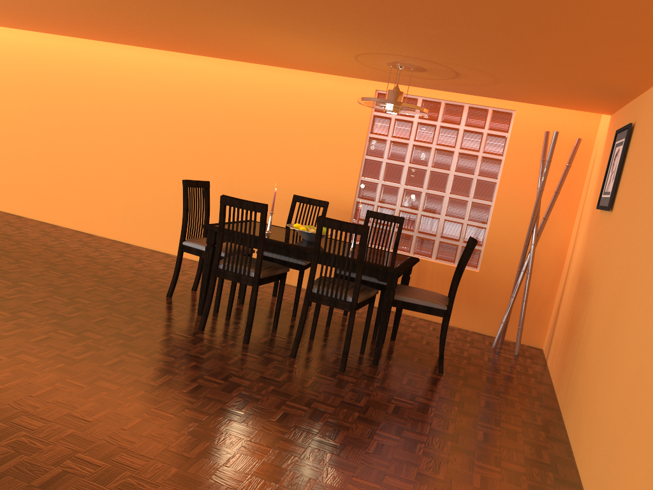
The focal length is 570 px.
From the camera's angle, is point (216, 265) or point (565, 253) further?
point (565, 253)

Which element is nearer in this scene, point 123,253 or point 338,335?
point 338,335

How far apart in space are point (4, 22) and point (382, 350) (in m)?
4.08

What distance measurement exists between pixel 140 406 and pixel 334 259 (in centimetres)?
139

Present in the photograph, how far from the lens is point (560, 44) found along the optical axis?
2261 mm

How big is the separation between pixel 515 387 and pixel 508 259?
1267 millimetres

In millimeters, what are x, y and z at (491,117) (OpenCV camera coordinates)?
(1253, -964, 4284)

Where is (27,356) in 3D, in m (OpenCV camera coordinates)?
(-1.32, 0.50, 2.51)

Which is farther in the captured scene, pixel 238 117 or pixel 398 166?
pixel 238 117

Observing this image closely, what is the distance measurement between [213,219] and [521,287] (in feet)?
8.66

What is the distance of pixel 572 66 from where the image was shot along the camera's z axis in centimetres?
257

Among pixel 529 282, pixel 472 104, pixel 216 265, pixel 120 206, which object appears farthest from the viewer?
pixel 120 206

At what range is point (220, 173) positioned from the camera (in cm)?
495

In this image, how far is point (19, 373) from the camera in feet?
7.68

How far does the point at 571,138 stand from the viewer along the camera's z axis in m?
4.12

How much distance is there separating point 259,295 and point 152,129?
1.95m

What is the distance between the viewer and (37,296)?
3326 mm

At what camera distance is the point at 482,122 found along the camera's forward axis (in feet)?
14.1

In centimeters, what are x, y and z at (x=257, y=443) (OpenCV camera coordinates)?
(-26, 75, 214)

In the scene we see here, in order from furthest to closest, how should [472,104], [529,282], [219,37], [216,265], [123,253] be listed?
1. [123,253]
2. [472,104]
3. [529,282]
4. [219,37]
5. [216,265]

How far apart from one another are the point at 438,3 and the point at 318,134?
8.77 ft

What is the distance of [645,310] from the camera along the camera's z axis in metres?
2.00

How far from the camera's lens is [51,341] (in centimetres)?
272
